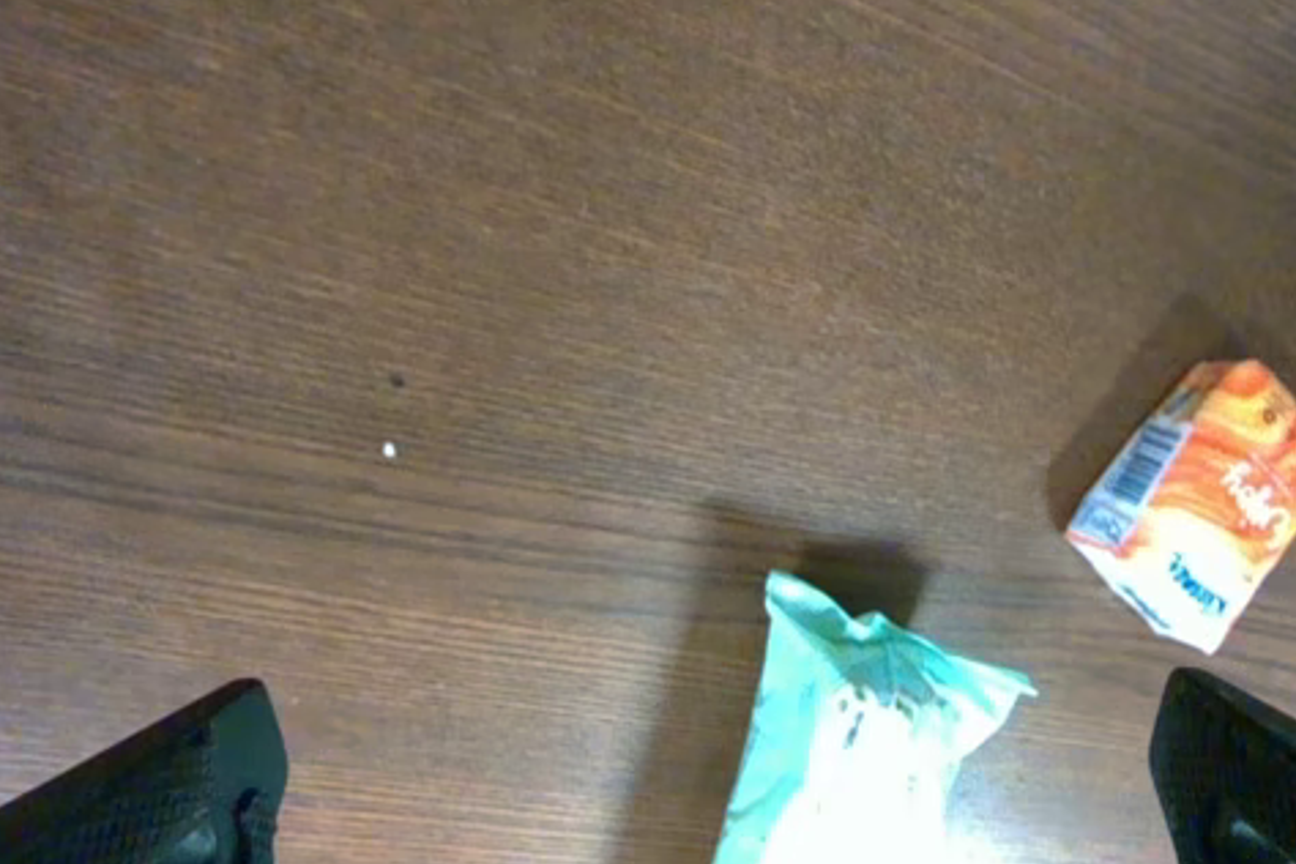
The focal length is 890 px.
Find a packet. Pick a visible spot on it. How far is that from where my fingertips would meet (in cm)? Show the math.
Where the fingertips would meet: pixel (714, 726), depth ≈ 9.5 cm
Packet: pixel (1193, 515), depth ≈ 25.6 cm
Forward = object depth − fingertip depth = 25.6 − 9.5 = 16.1 cm
Right of the fingertips ≈ 13.7 cm
Down from the fingertips ≈ -0.4 cm
Distance = √(forward² + right² + down²) = √(16.1² + 13.7² + (-0.4)²) = 21.1 cm
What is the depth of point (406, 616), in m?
0.220
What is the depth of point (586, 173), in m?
0.218
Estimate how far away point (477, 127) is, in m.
0.209
